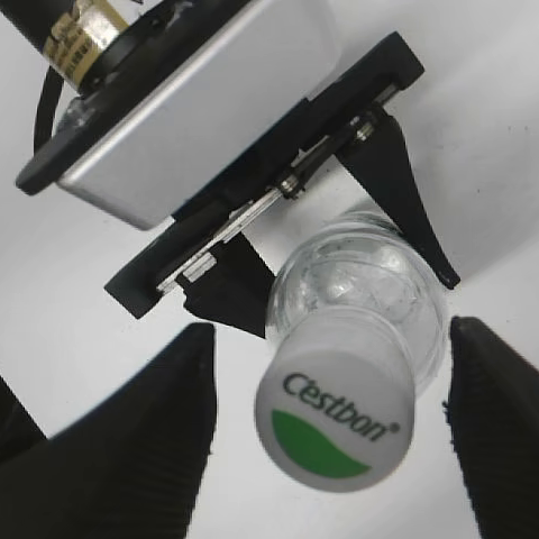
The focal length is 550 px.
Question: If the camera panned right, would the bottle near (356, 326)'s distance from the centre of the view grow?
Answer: No

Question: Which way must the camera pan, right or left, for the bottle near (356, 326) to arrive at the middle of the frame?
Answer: Right

